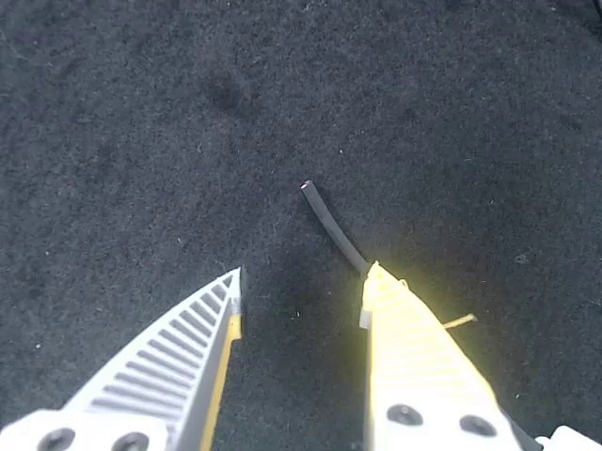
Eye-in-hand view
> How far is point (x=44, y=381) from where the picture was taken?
Its depth is about 6 inches.
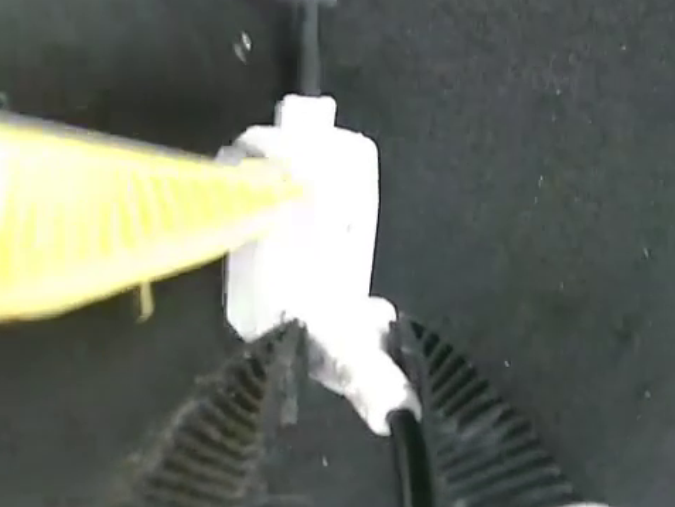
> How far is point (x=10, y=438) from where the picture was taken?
Its depth is about 6 inches.
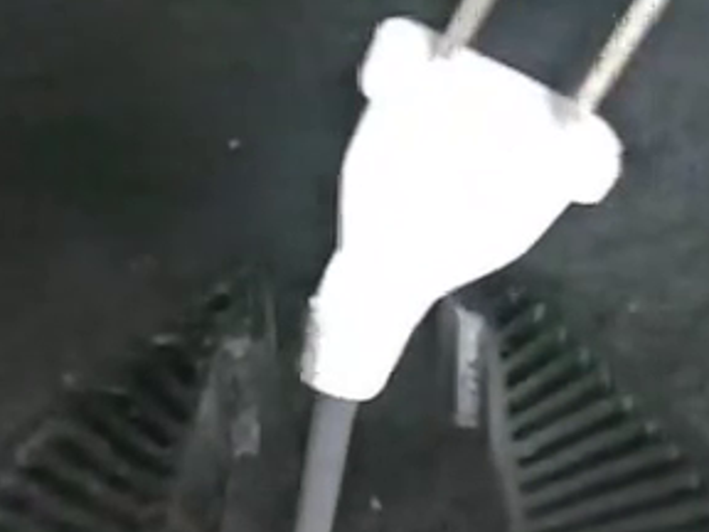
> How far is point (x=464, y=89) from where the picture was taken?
Its depth is about 4 inches.
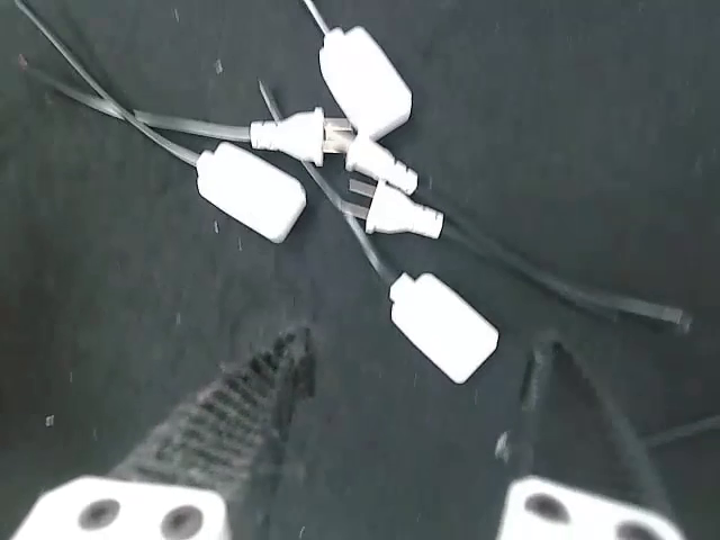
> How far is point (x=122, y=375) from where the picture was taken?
Its depth is about 11 inches.
